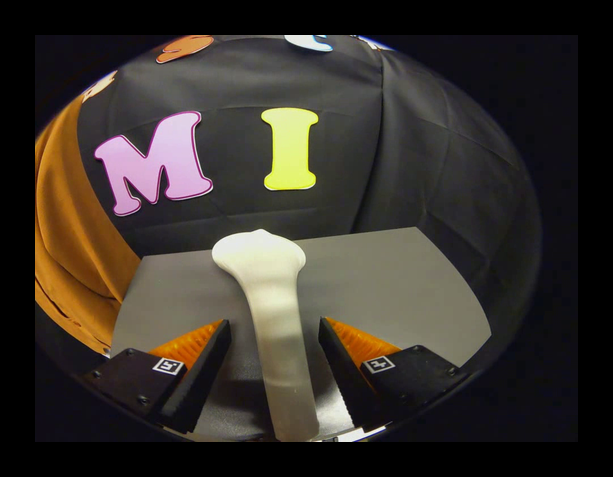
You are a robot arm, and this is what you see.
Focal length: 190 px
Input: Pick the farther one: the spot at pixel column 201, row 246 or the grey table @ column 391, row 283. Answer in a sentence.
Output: Out of the spot at pixel column 201, row 246 and the grey table @ column 391, row 283, the one further from the camera is the spot at pixel column 201, row 246.
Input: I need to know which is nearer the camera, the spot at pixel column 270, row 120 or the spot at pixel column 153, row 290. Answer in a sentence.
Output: The spot at pixel column 270, row 120 and the spot at pixel column 153, row 290 differ in depth, and the closer of them is the spot at pixel column 153, row 290.
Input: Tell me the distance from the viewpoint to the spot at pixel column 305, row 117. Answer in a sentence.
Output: The estimated depth of the spot at pixel column 305, row 117 from the camera is 45.9cm.
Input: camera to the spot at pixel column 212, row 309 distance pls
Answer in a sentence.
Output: In this image, the depth of the spot at pixel column 212, row 309 is roughly 16.8cm.
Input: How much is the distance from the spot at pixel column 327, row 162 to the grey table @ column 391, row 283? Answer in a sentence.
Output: The estimated distance from the grey table @ column 391, row 283 to the spot at pixel column 327, row 162 is 53.0cm.
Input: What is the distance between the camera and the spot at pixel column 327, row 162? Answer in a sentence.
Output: The spot at pixel column 327, row 162 appears at a camera distance of 59.3cm.
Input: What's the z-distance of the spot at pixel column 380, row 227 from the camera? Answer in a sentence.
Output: Along the camera's viewing axis, the spot at pixel column 380, row 227 is 79.1cm out.
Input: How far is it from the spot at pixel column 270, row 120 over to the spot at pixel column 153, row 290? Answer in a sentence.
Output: Measured in 3D, the distance from the spot at pixel column 270, row 120 to the spot at pixel column 153, row 290 is 55.4cm.
